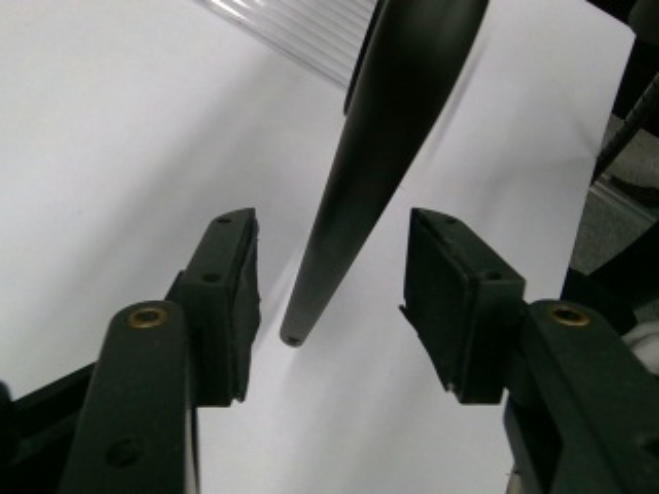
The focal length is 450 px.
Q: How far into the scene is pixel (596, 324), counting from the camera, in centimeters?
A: 7.1cm
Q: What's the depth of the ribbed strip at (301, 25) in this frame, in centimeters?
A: 31.0cm
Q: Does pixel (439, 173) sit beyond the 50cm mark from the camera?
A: no
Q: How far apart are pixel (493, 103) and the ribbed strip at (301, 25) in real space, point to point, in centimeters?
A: 15.1cm
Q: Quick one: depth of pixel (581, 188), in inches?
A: 13.1in
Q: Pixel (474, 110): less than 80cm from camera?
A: yes
